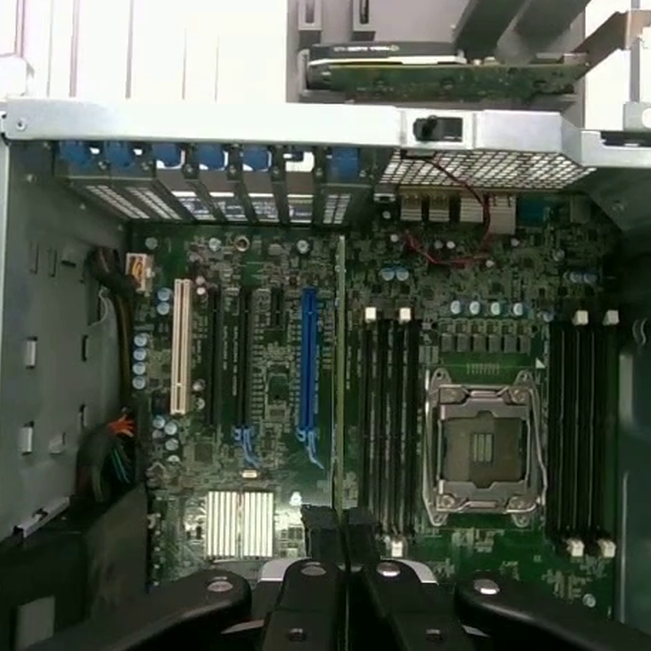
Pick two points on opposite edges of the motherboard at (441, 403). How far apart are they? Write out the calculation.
True size ≈ 30.4 cm
Edge pixels: (150, 401), (613, 405)
Size in pixels = √((613 - 150)² + (405 - 401)²) = 463 px
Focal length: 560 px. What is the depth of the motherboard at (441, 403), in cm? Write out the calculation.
Distance = focal length · true size / size in pixels = 560 · 30.4 / 463 = 36.8 cm
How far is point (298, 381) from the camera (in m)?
0.368
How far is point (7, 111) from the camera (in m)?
0.221
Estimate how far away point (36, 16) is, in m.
0.392
